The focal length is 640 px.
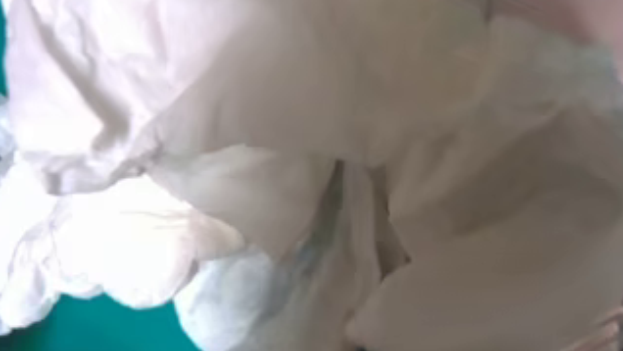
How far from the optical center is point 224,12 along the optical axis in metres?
0.081

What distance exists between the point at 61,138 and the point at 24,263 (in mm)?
52

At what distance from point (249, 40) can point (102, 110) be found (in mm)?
20

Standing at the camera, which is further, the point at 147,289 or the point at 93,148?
the point at 147,289

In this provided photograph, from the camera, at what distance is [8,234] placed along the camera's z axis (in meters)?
0.127

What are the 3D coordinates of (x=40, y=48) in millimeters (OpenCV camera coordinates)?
(-32, -15, 85)

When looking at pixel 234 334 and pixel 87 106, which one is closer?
pixel 87 106

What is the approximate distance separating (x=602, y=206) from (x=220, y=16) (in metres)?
0.054

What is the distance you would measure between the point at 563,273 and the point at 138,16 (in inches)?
2.46

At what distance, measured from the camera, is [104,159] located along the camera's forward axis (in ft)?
0.275

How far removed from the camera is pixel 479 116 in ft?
0.264

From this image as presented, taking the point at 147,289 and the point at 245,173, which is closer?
the point at 245,173

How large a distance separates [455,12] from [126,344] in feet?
0.395

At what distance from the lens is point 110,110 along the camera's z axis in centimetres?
8.4

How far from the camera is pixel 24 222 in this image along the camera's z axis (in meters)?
0.124

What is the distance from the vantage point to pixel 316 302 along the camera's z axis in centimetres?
11.4

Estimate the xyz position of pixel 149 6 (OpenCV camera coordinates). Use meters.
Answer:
(-0.019, -0.020, 0.084)

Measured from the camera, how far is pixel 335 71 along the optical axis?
8.1 centimetres

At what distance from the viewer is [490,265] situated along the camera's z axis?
8.1cm

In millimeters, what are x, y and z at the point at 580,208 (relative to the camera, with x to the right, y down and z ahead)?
(35, 4, 79)
